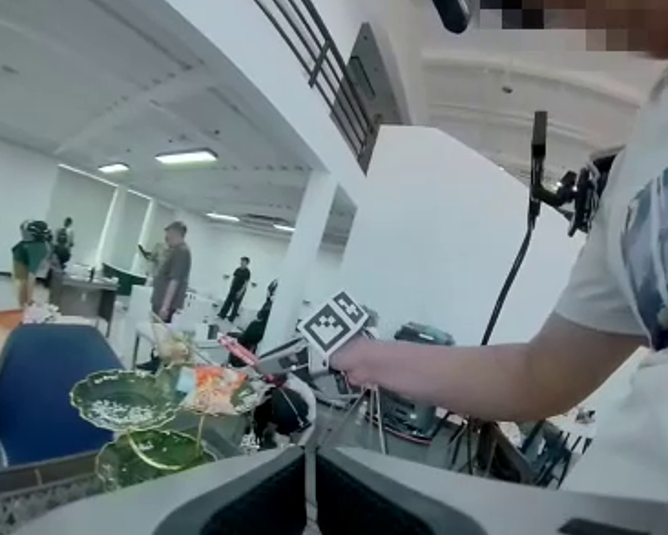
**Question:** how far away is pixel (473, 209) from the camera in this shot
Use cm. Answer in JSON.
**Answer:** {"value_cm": 321.7}

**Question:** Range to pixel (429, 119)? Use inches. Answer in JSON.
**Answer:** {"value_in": 248.9}

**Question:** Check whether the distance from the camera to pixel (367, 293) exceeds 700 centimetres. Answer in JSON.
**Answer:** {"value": false}

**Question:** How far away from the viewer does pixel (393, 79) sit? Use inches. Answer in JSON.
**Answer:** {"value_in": 171.6}

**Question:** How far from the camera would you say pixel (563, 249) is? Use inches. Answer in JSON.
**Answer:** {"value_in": 107.5}

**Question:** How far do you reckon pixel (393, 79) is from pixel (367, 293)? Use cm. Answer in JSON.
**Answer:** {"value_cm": 369.2}

